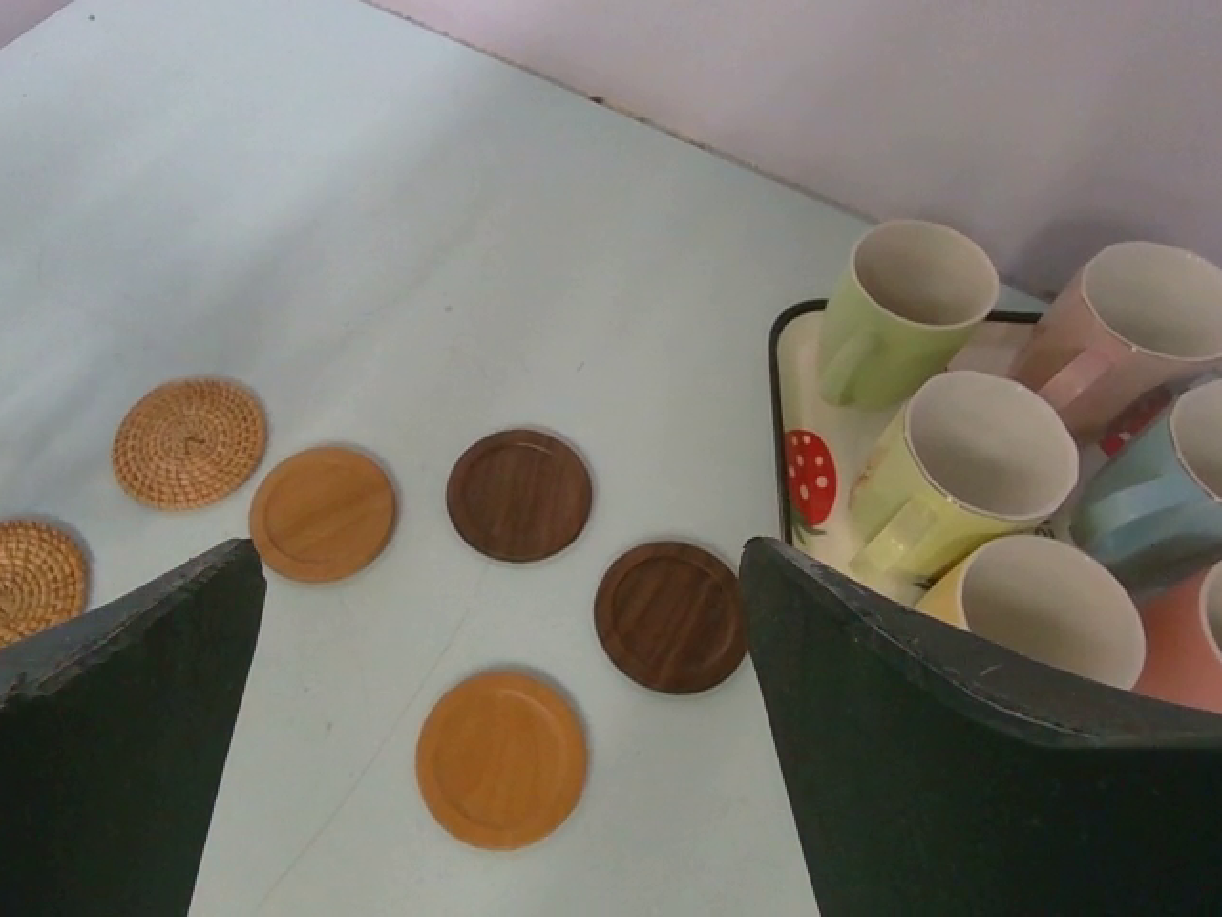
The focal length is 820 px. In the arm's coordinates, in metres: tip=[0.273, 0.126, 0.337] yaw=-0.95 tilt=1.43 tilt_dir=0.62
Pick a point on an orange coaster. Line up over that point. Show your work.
Orange coaster: pixel (503, 759)
Where the gripper would land: (512, 817)
Gap right in the picture: about -0.004 m
Gap up in the picture: about 0.029 m
Picture right, in the arm's axes = (cos(yaw), sin(yaw)) = (cos(-0.95), sin(-0.95)) = (0.582, -0.813)
Picture up, in the arm's axes = (-sin(yaw), cos(yaw)) = (0.813, 0.582)
Move = gap right * picture right + gap up * picture up = -0.004 * (0.582, -0.813) + 0.029 * (0.813, 0.582) = (0.021, 0.020) m
New position = tip + move = (0.273, 0.126) + (0.021, 0.020) = (0.294, 0.146) m
Distance to move = sqrt(0.021^2 + 0.020^2) = 0.029 m
Lined up before the move (within 0.02 m)? 0.029 >= 0.02, so no
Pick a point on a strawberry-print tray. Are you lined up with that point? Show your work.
Strawberry-print tray: pixel (829, 434)
Where the gripper would land: (512, 817)
Gap right in the picture: about 0.207 m
Gap up in the picture: about 0.226 m
Picture right, in the arm's axes = (cos(yaw), sin(yaw)) = (cos(-0.95), sin(-0.95)) = (0.582, -0.813)
Picture up, in the arm's axes = (-sin(yaw), cos(yaw)) = (0.813, 0.582)
Move = gap right * picture right + gap up * picture up = 0.207 * (0.582, -0.813) + 0.226 * (0.813, 0.582) = (0.304, -0.037) m
New position = tip + move = (0.273, 0.126) + (0.304, -0.037) = (0.577, 0.089) m
Distance to move = sqrt(0.304^2 + (-0.037)^2) = 0.306 m
Lined up (within 0.02 m)? 0.306 >= 0.02, so no
